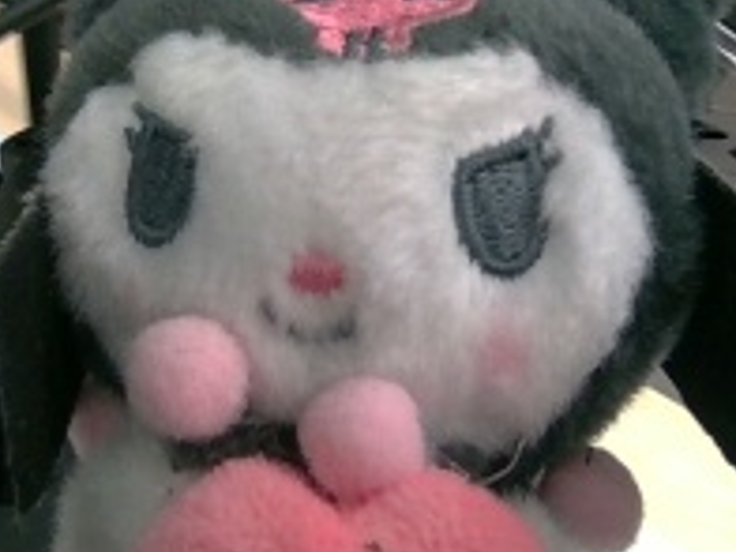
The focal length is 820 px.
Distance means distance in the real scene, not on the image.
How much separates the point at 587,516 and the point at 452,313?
0.030 meters

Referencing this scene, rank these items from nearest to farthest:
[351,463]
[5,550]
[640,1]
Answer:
[351,463]
[640,1]
[5,550]

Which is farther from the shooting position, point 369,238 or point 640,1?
point 640,1

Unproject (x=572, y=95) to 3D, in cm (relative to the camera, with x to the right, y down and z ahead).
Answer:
(1.9, -1.7, 7.9)

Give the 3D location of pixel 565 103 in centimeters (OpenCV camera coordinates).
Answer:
(1.8, -1.6, 7.8)

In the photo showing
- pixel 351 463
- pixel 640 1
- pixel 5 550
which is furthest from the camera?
pixel 5 550

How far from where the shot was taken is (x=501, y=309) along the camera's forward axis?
7.6 cm

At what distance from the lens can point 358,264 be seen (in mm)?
72

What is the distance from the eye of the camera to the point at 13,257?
7.6 cm

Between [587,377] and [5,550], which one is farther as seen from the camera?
[5,550]

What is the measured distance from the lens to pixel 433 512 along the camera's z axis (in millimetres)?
66

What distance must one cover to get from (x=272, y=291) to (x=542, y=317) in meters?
0.025

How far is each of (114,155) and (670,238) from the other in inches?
2.28

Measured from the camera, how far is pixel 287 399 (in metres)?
0.076

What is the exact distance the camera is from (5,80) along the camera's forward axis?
369mm

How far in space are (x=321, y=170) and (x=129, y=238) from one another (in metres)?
0.021

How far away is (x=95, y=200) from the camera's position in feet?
0.261

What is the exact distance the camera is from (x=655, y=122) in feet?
0.271

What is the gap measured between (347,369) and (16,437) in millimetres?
34

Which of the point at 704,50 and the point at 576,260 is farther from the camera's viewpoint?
the point at 704,50

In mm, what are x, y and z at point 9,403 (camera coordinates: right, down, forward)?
(-34, 12, 76)

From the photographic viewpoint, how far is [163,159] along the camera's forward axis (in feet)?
0.250

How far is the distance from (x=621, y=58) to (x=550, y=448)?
0.040 metres
